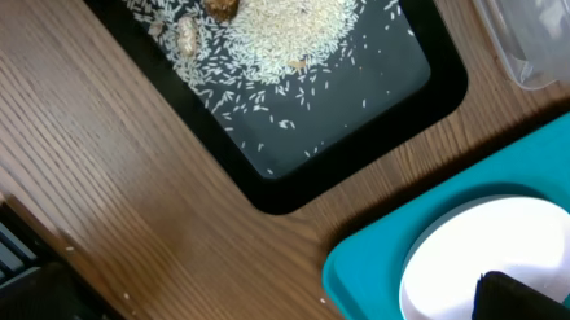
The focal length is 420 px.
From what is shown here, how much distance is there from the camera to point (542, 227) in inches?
16.14

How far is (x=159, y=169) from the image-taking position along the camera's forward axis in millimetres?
343

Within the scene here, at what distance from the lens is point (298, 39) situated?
1.012 feet

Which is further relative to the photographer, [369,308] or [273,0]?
[369,308]

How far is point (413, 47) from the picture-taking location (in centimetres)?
32.5

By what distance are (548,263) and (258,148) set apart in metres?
0.325

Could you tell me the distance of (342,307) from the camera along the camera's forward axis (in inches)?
16.71

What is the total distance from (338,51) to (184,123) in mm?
129

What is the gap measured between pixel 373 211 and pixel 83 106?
0.261 metres

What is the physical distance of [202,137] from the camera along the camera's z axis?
326 mm

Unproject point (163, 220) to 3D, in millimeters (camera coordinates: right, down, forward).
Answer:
(-105, 52, 365)

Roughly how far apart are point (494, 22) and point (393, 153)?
0.425 feet

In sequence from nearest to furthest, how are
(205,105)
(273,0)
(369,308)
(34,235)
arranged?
(273,0) → (205,105) → (34,235) → (369,308)

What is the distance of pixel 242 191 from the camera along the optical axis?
1.113 ft

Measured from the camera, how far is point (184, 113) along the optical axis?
0.318m

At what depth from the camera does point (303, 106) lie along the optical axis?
33.4 centimetres

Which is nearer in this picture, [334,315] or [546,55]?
[546,55]

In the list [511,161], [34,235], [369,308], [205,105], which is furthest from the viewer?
[369,308]

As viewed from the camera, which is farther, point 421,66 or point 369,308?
point 369,308

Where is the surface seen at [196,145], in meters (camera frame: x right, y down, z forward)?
(-0.072, -0.012, 0.338)

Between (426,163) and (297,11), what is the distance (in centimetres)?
17.8

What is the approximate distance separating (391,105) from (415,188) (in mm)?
87

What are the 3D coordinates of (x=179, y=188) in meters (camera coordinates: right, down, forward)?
(-0.089, 0.024, 0.354)
